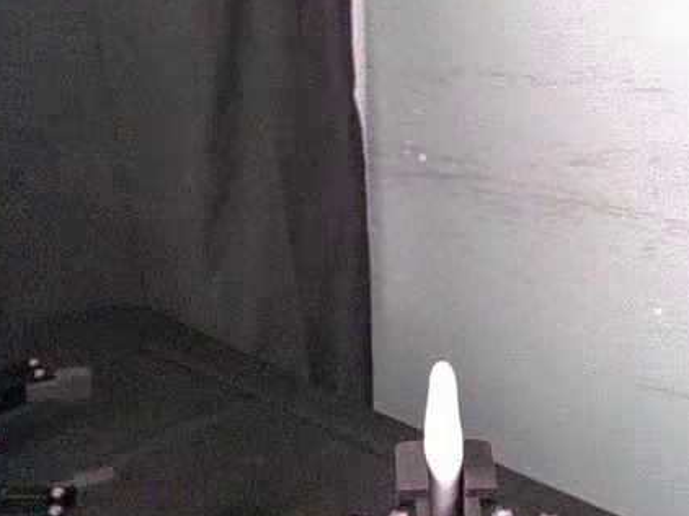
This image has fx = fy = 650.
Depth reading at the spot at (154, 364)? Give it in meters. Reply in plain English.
Estimated at 0.687 m.
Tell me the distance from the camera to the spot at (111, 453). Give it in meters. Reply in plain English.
Maybe 0.537 m.
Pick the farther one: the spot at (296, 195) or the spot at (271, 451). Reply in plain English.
The spot at (296, 195) is more distant.
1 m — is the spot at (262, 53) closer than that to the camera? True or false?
True
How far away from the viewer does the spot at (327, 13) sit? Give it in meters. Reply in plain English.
Depth: 0.820 m.
